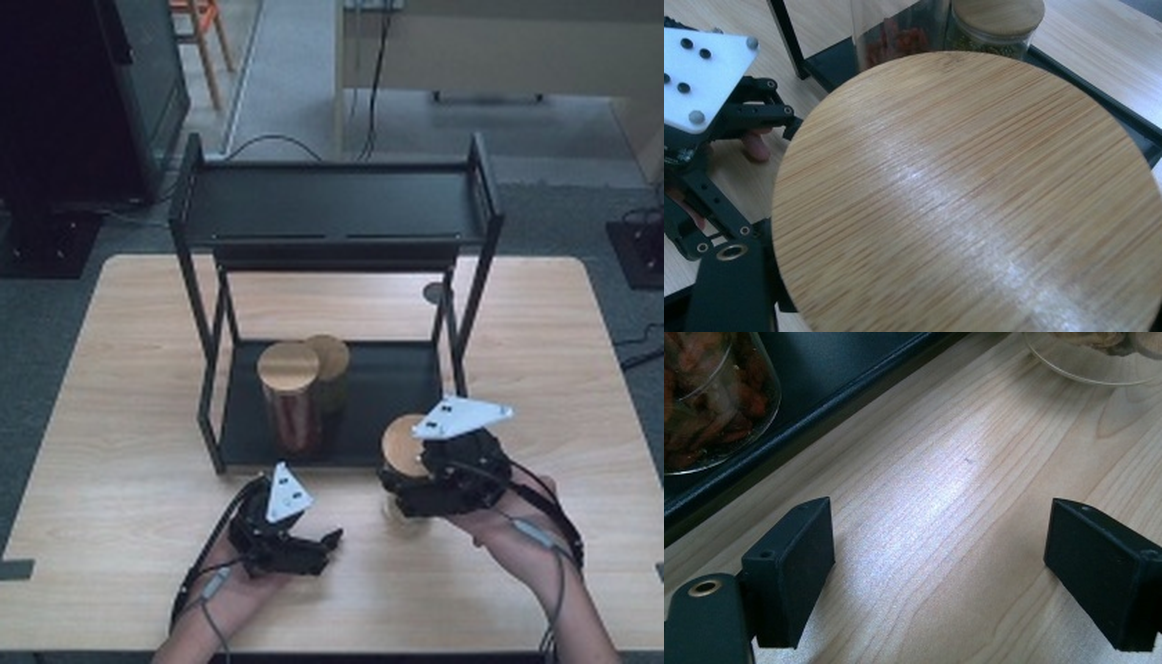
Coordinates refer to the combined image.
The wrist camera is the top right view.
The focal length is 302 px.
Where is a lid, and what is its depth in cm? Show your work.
Pixel: (967, 192)
Opposite edges: (775, 191), (1158, 191)
Size in the image = 1158 − 775 = 383 px
True size ≈ 8.5 cm
Distance = focal length × true size ÷ size in the image = 302 × 8.5 ÷ 383 = 6.7 cm
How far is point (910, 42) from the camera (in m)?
0.19
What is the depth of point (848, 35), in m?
0.34
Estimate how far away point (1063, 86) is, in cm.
8.1
